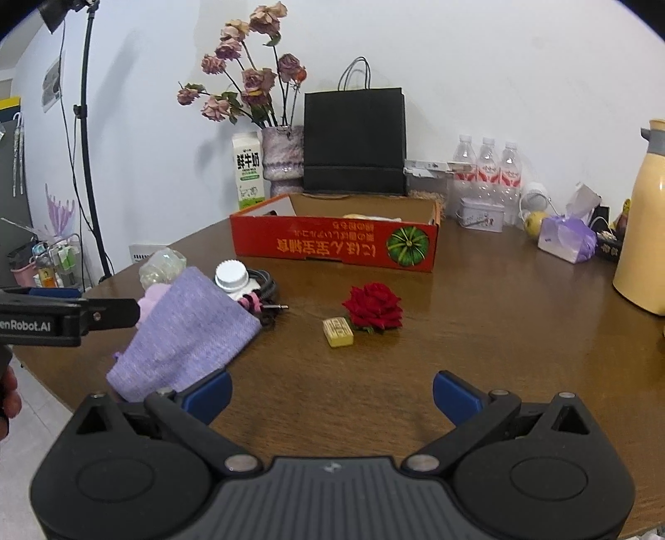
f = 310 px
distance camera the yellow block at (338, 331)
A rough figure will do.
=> 28 centimeters.
